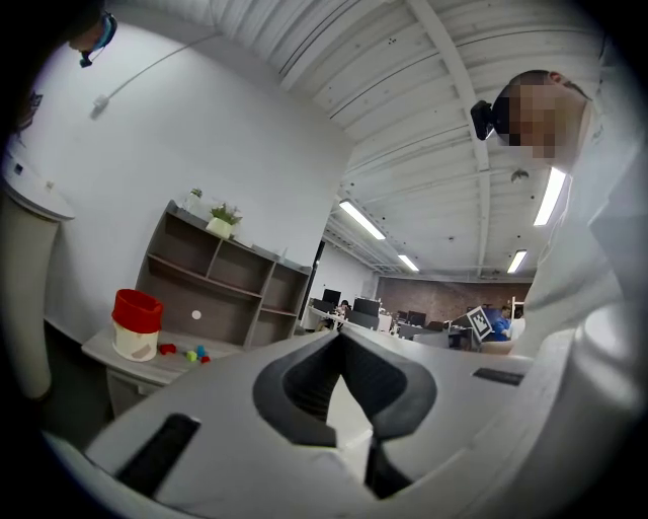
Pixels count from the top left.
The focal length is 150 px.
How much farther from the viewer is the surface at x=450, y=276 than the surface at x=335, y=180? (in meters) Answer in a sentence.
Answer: The surface at x=450, y=276 is farther from the camera than the surface at x=335, y=180 by 2.74 m.
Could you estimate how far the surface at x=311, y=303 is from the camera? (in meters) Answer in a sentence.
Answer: The surface at x=311, y=303 has a depth from the camera of 3.77 m.
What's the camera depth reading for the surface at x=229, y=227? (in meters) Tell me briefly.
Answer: The scene depth at the surface at x=229, y=227 is 0.71 m.
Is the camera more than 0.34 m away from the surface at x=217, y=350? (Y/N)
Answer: Y.
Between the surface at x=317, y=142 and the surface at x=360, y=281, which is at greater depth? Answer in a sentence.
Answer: Of the pair the surface at x=317, y=142 and the surface at x=360, y=281, the one farther out is the surface at x=360, y=281.
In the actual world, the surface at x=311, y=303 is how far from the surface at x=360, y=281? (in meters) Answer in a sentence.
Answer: The distance separating the surface at x=311, y=303 and the surface at x=360, y=281 is roughly 1.99 m.
